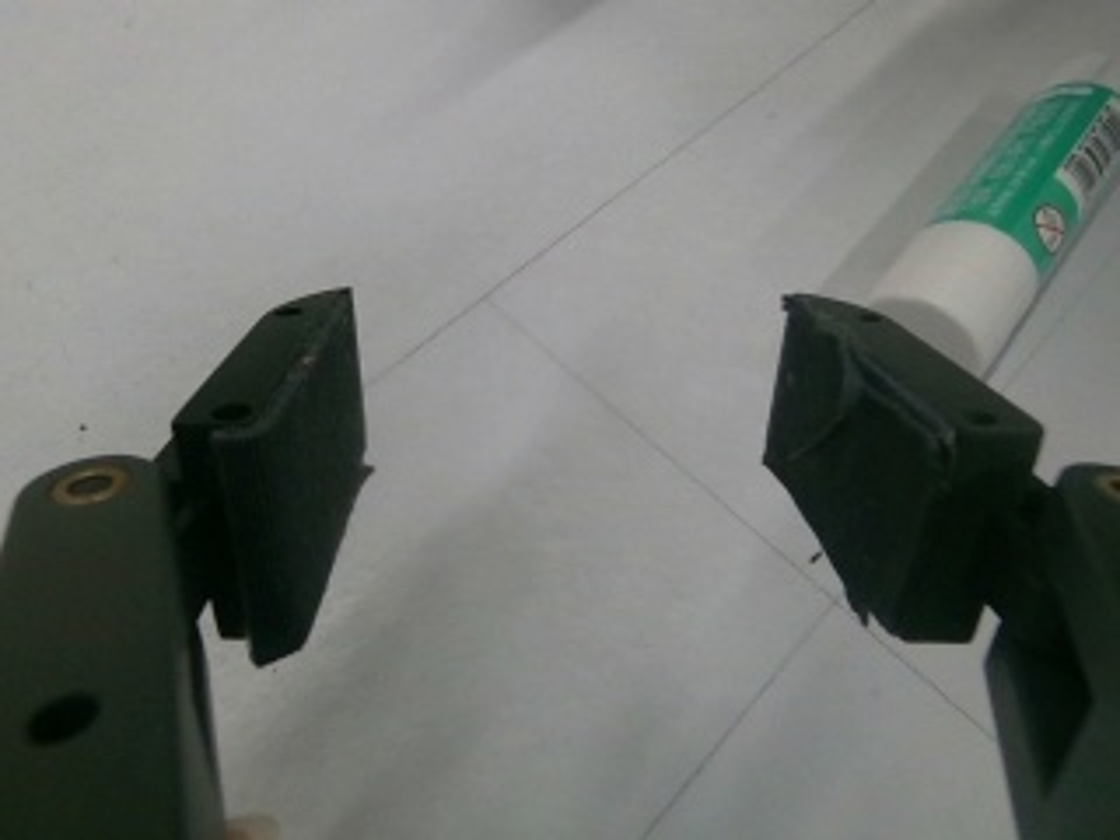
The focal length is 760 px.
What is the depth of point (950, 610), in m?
0.082
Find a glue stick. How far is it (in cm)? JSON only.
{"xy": [964, 281], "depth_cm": 14.0}
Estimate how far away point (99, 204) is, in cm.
17.1
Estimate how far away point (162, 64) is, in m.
0.195
